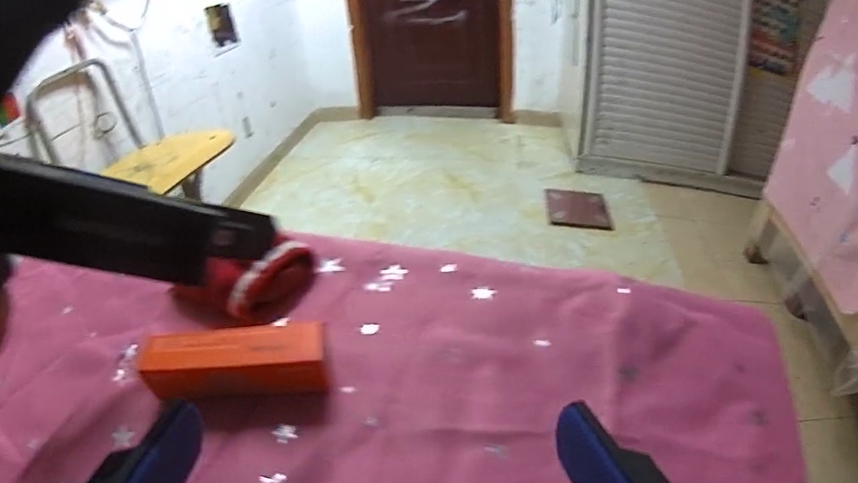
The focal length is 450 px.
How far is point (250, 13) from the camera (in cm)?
174.7
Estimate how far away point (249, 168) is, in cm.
197.2
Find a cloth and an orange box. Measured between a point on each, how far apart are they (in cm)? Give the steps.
Cloth: at (517, 411), depth: about 18.3 cm
Orange box: at (235, 365), depth: about 18.8 cm
Gap across the image: about 12.3 cm
Depth gap = 18.8 - 18.3 = 0.5 cm
Total distance = sqrt(gap across the image^2 + depth gap^2) = sqrt(12.3^2 + 0.5^2) = 12.3 cm
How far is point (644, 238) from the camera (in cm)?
146.2
